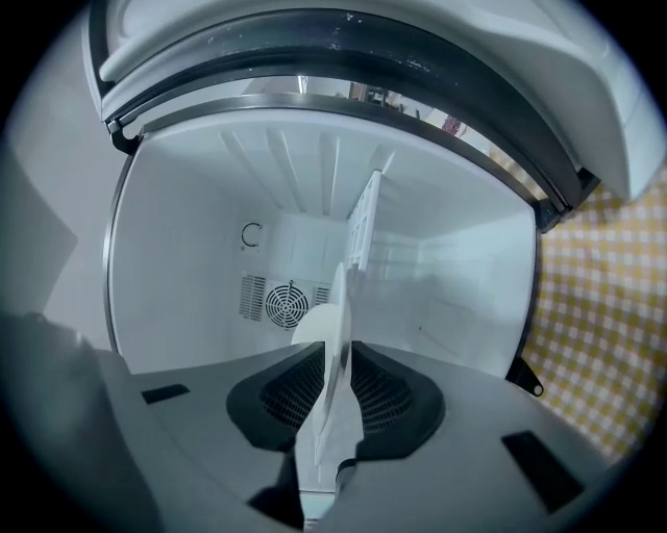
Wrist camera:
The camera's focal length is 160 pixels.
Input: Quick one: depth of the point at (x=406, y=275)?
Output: 295mm
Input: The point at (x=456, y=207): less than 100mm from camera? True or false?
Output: false
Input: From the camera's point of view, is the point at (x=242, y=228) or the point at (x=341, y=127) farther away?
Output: the point at (x=242, y=228)
